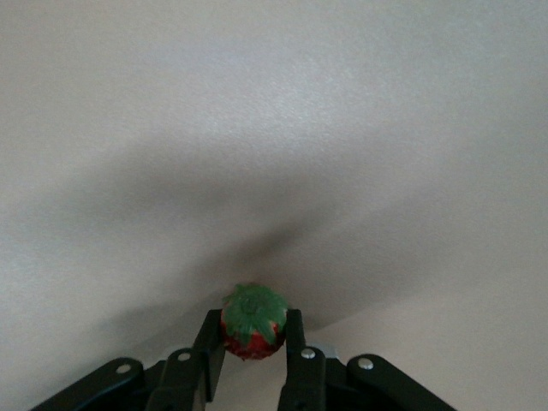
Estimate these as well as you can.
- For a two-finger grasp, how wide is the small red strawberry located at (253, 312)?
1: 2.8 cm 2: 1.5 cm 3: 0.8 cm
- 1
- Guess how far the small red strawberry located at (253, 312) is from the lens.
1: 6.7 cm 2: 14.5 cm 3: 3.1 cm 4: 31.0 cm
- 2
